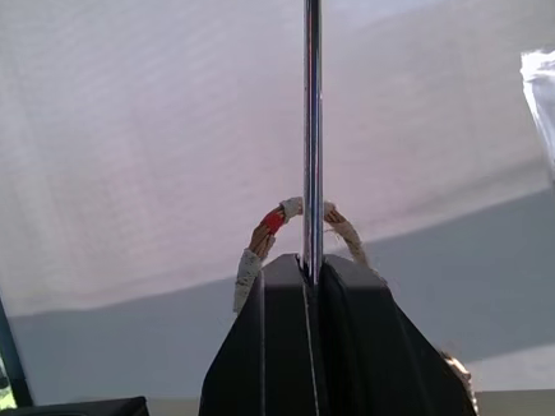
Which would the camera see as farther away: the point at 192,209 or the point at 498,33? Use a full sentence.
Looking at the point at 192,209 and the point at 498,33, the one further back is the point at 192,209.
What's the z-distance of the point at 230,41 from the camera? (in cm) A rough figure will do. Tell me briefly.
The depth at the point at 230,41 is 74 centimetres.
Report the depth value at the point at 249,92. (in cm) A rough figure will do. Use a full sentence.
Relative to the camera, the point at 249,92 sits at a depth of 75 centimetres.
depth of the point at 456,68
(in cm) A rough figure will do. Use a full sentence.
The camera sees the point at 456,68 at a depth of 67 centimetres.
Distance from camera: which is greater, the point at 535,378 or the point at 5,379? Use a full sentence.
Of the pair the point at 535,378 and the point at 5,379, the one farther out is the point at 5,379.
